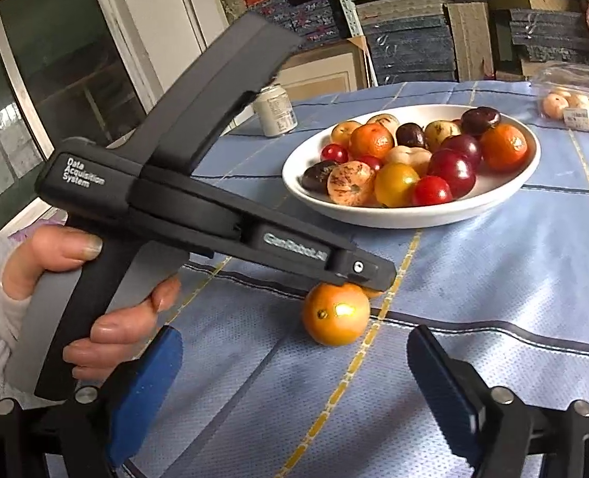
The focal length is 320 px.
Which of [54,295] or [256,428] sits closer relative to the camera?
[54,295]

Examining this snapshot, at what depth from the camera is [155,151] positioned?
10.3 cm

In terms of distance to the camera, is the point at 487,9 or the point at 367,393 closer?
the point at 367,393

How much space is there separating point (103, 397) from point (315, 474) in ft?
0.34

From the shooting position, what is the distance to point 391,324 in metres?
0.18

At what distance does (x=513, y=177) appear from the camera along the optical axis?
226 mm

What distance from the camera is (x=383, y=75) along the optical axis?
51.45 inches

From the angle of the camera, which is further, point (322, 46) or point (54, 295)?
point (322, 46)

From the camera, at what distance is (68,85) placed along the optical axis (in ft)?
3.42

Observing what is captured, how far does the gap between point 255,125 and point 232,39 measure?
0.58 metres

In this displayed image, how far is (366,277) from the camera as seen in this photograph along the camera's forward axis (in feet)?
0.55

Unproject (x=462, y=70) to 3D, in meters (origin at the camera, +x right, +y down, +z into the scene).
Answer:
(0.712, -0.718, 1.084)

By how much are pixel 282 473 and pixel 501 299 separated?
155 mm

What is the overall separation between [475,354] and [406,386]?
41mm

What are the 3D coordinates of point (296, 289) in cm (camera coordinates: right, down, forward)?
(0.1, 3.7, 22.9)

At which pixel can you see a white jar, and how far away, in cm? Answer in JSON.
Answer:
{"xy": [276, 109], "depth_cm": 52.9}

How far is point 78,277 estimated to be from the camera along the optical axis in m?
0.11

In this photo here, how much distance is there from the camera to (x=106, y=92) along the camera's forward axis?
3.917 feet
